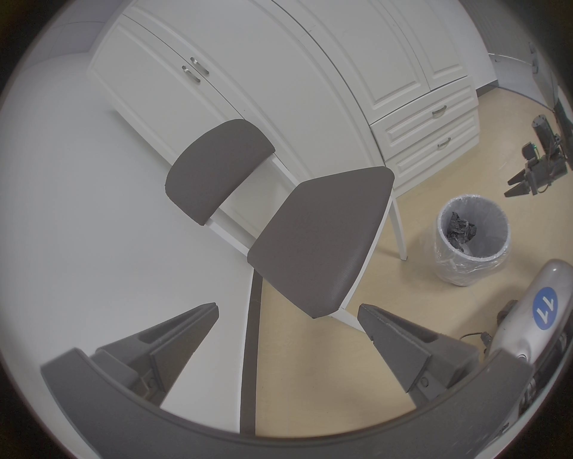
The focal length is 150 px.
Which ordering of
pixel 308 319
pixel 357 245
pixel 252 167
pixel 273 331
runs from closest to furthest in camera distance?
pixel 357 245 → pixel 252 167 → pixel 308 319 → pixel 273 331

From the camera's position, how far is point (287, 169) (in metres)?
0.655

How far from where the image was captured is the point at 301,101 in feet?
1.562

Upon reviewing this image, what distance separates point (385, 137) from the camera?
538 mm

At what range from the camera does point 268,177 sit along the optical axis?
0.676 m

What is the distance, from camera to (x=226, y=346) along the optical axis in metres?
0.598

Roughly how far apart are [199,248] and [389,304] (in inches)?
37.19

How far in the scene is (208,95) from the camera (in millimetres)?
437

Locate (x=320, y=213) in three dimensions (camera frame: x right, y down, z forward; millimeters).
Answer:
(86, -41, 384)

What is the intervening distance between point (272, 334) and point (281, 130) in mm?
979

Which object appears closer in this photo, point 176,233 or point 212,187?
point 212,187

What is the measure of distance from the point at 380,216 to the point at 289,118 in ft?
1.656

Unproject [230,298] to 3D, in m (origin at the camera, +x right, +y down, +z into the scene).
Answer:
(-0.308, 0.376, 0.784)

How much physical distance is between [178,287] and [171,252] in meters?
0.170

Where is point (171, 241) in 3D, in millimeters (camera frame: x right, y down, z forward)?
(-572, 55, 661)

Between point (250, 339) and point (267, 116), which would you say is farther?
point (250, 339)

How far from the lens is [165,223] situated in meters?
0.673

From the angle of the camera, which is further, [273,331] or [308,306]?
[273,331]

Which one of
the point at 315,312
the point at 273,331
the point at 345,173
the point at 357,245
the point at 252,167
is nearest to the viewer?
the point at 315,312

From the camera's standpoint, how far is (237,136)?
46.7cm

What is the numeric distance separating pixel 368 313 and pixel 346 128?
0.688 meters

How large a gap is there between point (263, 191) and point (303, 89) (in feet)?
1.526

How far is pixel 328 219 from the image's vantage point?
0.350 metres
